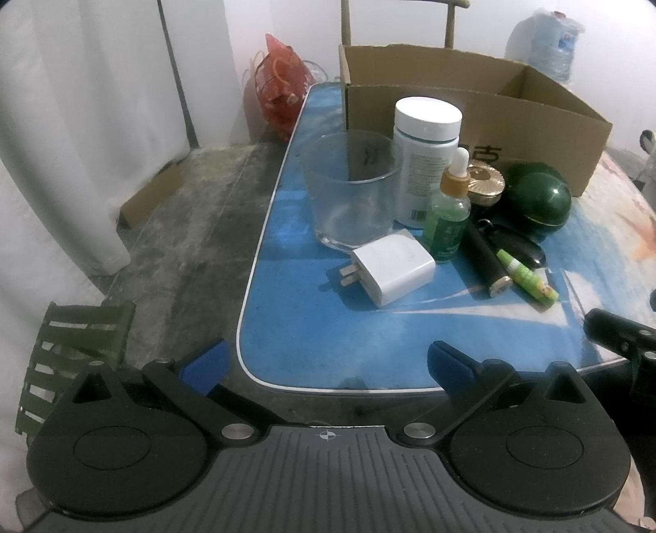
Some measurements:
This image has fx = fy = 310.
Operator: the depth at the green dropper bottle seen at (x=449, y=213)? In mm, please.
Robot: 203 millimeters.
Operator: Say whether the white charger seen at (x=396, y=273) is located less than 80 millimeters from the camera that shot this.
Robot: Nope.
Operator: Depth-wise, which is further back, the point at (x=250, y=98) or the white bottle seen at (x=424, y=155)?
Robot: The point at (x=250, y=98).
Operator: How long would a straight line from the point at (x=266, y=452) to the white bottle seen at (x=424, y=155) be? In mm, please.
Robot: 211 millimeters.
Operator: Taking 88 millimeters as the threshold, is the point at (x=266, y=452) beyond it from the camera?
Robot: Nope.
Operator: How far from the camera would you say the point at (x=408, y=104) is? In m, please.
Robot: 0.198 meters.
